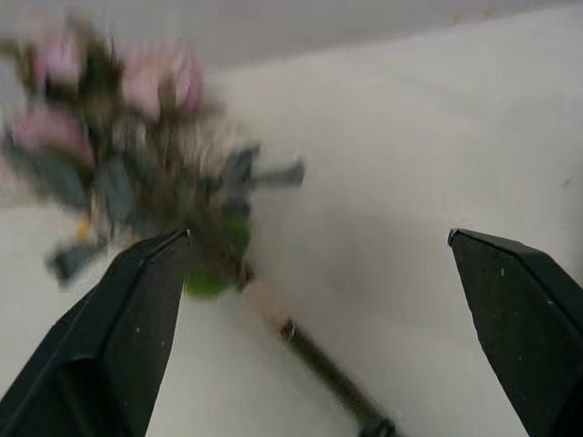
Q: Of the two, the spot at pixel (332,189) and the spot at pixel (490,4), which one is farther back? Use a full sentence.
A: Of the spot at pixel (332,189) and the spot at pixel (490,4), the one with the larger depth is the spot at pixel (490,4).
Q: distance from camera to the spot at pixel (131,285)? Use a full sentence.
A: The photo places the spot at pixel (131,285) at a depth of 69 millimetres.
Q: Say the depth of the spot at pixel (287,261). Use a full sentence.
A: The spot at pixel (287,261) sits 226 millimetres from the camera.
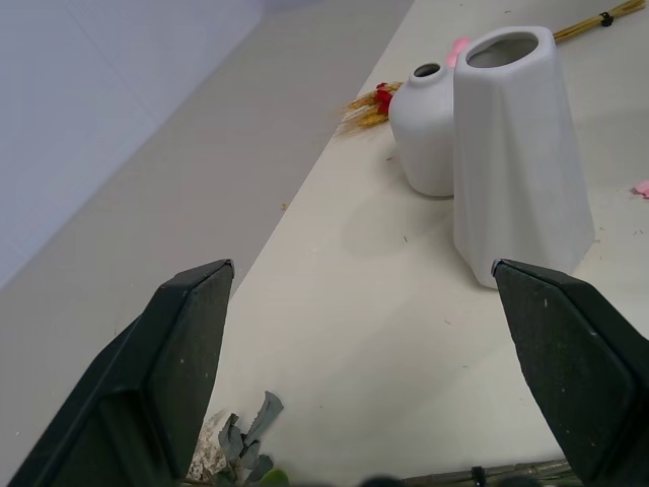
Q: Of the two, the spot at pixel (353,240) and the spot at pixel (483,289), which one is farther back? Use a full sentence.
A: Of the spot at pixel (353,240) and the spot at pixel (483,289), the one with the larger depth is the spot at pixel (353,240).
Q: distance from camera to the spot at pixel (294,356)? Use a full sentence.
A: The photo places the spot at pixel (294,356) at a depth of 291 millimetres.
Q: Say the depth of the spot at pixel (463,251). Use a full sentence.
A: The spot at pixel (463,251) sits 249 millimetres from the camera.
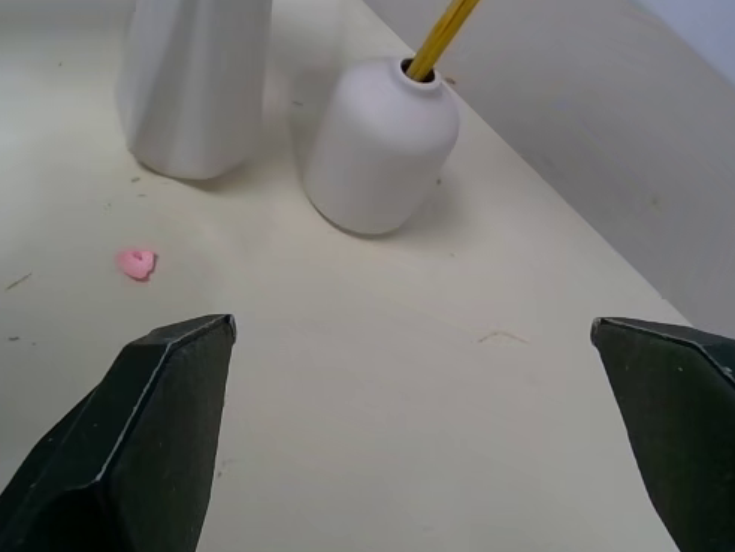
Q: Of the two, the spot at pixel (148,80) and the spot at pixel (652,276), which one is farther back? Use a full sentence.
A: Of the spot at pixel (148,80) and the spot at pixel (652,276), the one with the larger depth is the spot at pixel (652,276).
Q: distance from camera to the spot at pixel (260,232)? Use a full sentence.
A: The photo places the spot at pixel (260,232) at a depth of 338 millimetres.
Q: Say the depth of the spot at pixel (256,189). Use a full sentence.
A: The spot at pixel (256,189) sits 353 millimetres from the camera.
